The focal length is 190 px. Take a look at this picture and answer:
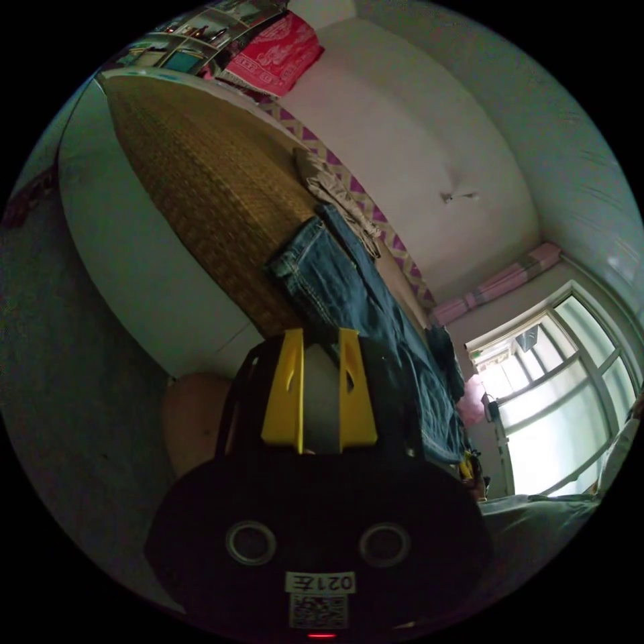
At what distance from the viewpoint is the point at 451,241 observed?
1.80 meters

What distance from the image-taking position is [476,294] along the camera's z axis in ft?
6.10

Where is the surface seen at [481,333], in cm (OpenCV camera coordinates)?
(174.5, 6.0, 172.1)

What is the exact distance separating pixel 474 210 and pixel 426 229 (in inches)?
26.11

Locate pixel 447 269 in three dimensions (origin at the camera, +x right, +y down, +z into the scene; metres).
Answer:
(1.493, -0.723, 2.013)

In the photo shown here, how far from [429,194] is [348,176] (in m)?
0.89

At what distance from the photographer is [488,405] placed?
119.7cm

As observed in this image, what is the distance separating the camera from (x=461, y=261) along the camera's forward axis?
75.13 inches

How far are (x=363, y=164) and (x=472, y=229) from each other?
1.43m

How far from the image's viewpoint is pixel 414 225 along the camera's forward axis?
1798mm

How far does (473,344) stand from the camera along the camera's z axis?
176.3 cm

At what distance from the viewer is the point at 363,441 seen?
0.198ft

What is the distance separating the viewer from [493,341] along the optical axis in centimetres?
167.0

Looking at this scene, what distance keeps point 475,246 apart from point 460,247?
0.22 m

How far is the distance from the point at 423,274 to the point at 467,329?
84.7 centimetres

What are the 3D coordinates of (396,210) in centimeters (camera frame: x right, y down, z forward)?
(75.4, -126.3, 173.4)

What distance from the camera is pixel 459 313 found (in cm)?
200.7

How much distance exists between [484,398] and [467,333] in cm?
89.8
